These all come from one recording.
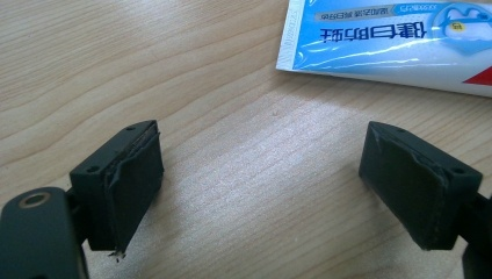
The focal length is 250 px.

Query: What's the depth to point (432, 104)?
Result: That's 12.0 centimetres.
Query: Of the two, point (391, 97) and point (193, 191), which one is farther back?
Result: Looks like point (391, 97).
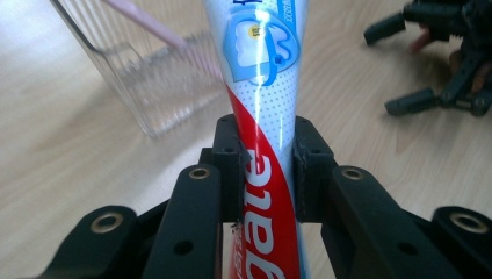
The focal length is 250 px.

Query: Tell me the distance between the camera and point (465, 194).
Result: About 23.0 centimetres from the camera.
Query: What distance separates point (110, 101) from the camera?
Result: I'd estimate 22.4 centimetres.
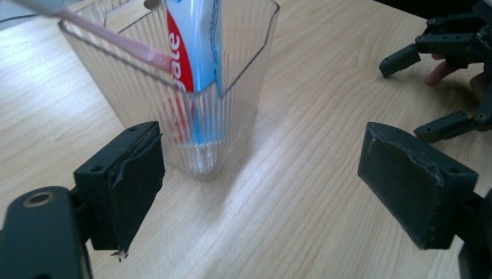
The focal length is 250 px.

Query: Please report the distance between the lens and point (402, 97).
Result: About 28.3 centimetres from the camera.
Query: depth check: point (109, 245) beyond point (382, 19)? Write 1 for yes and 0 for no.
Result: 0
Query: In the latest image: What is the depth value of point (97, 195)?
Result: Approximately 6.6 centimetres.
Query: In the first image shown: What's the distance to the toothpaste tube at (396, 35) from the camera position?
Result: Roughly 10.7 centimetres from the viewpoint.
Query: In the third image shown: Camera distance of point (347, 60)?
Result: That's 31.7 centimetres.
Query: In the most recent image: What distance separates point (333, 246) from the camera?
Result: Roughly 18.4 centimetres.
